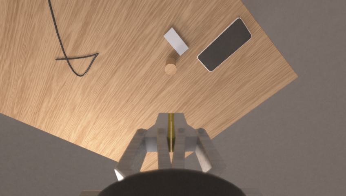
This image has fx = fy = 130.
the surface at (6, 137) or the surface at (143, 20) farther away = The surface at (6, 137).
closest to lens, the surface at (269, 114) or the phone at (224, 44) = The phone at (224, 44).
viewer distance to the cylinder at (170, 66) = 343 mm.
